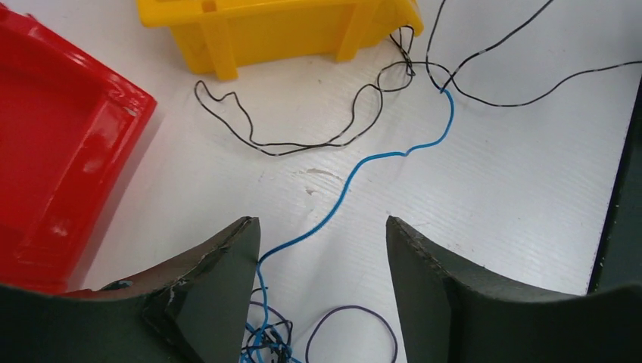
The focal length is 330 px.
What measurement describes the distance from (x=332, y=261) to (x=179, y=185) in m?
0.120

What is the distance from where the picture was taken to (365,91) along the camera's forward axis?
0.838ft

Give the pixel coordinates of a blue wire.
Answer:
(356,170)

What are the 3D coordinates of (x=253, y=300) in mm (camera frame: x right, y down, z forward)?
(-47, 78, 224)

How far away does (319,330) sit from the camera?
0.748 ft

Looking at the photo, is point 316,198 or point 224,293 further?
point 316,198

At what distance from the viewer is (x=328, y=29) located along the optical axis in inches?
8.32

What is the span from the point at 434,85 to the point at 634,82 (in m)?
0.200

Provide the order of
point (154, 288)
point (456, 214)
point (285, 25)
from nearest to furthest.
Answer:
point (154, 288)
point (285, 25)
point (456, 214)

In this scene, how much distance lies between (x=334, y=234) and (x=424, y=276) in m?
0.145

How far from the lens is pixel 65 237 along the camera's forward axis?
0.594 ft

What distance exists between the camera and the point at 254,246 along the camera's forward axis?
14.2 cm

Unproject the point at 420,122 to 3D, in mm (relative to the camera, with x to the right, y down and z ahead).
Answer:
(79, -52, 258)

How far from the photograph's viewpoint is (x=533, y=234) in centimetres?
25.9

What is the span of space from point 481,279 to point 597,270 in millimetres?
272

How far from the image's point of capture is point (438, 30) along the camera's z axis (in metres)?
0.271

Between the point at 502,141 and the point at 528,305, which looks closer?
the point at 528,305

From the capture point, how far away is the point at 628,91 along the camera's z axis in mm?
290

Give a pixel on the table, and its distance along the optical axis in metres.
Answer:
(303, 139), 0.244 metres
